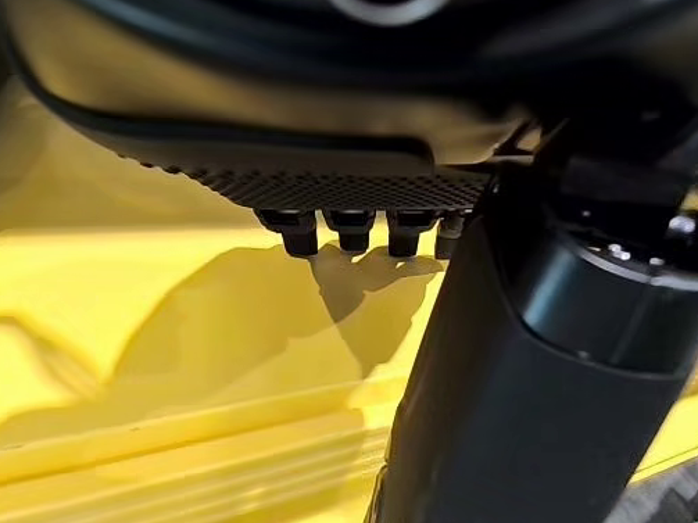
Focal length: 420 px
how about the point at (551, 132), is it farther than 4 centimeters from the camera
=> Yes.
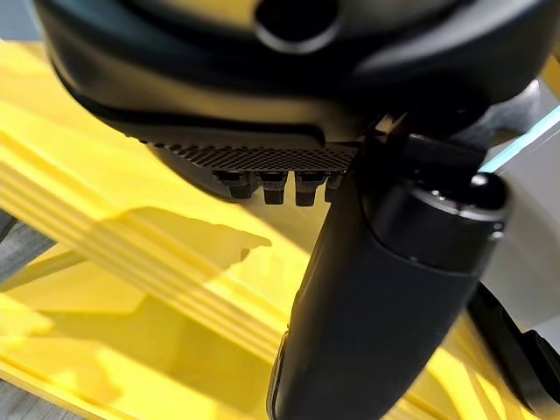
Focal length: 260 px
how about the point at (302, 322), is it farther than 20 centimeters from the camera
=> No.
